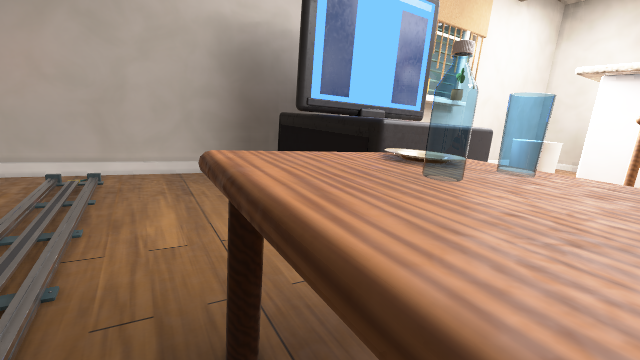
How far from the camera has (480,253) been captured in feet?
0.64

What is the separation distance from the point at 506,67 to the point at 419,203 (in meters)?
5.25

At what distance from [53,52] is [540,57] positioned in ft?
20.36

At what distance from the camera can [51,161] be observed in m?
2.05

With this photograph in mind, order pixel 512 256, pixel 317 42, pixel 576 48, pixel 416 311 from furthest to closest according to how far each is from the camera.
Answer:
pixel 576 48 → pixel 317 42 → pixel 512 256 → pixel 416 311

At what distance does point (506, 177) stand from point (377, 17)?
1.91 m

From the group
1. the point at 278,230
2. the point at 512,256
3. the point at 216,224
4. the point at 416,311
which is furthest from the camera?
the point at 216,224

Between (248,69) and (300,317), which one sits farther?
(248,69)

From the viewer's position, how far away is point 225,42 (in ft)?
8.03

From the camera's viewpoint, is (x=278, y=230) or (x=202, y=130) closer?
(x=278, y=230)

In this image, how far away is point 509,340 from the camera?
0.379 feet

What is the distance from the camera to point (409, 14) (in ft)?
7.27

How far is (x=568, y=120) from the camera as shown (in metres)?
4.95

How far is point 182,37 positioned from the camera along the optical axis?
2288mm

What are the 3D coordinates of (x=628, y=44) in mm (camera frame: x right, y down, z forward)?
(4442, -1951, 4313)

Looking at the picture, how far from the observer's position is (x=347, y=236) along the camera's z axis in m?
0.20

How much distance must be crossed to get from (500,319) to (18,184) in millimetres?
2483

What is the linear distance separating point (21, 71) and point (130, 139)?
2.284ft

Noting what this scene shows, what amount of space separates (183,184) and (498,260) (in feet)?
7.11

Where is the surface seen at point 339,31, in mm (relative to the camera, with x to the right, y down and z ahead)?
(127, -969, 1954)

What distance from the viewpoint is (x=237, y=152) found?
57.5cm

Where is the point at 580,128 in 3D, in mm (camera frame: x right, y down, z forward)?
(4189, -828, 4816)

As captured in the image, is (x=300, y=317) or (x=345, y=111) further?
(x=345, y=111)
